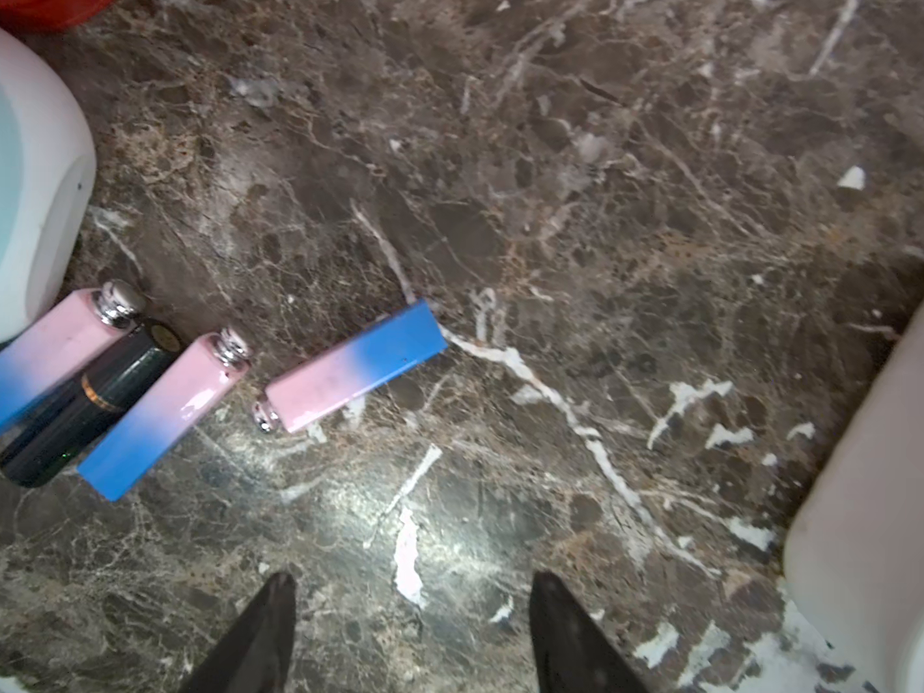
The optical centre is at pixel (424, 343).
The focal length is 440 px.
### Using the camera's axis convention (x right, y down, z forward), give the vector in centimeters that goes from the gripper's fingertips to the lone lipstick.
-2.1, -4.5, 6.9

